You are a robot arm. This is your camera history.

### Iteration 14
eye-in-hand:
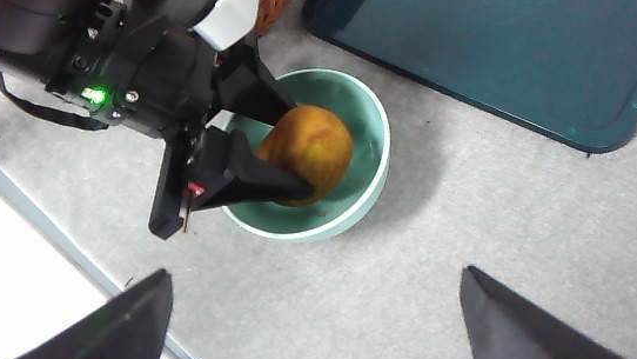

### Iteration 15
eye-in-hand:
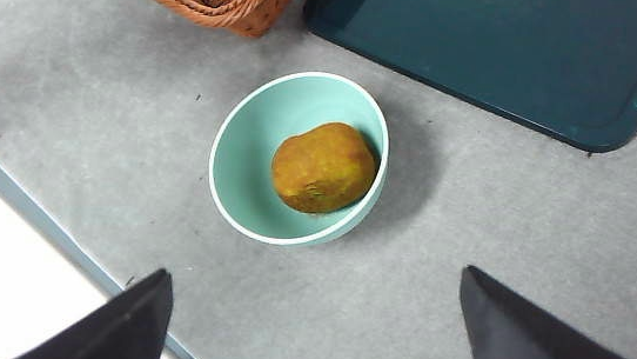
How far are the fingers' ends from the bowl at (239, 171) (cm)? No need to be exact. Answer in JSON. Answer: {"result_cm": 25}
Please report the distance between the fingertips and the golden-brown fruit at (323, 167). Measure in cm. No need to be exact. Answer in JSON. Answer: {"result_cm": 21}
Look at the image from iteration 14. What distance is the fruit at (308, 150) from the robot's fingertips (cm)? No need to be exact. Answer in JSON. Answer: {"result_cm": 19}
